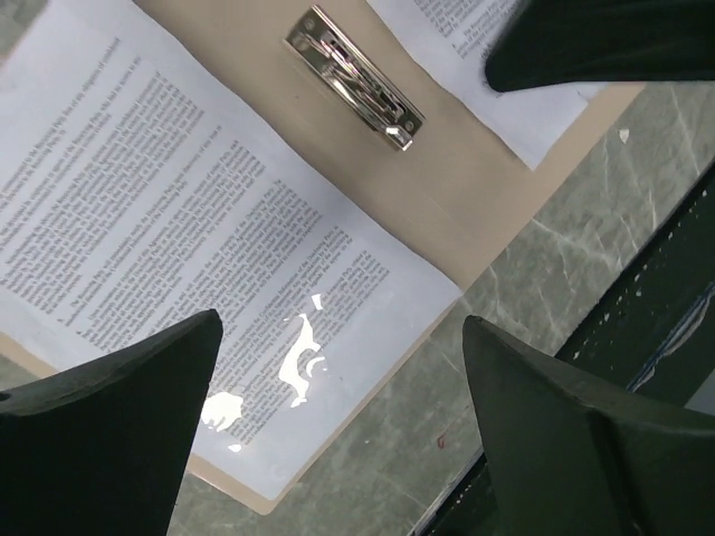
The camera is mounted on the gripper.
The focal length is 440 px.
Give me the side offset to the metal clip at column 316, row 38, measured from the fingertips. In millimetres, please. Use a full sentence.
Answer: Seen from the wrist camera, the metal clip at column 316, row 38 is offset from the fingertips by 21 millimetres left.
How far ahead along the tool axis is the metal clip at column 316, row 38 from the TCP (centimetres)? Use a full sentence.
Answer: Along where the gripper points, the separation between its tips and the metal clip at column 316, row 38 is 20.1 centimetres.
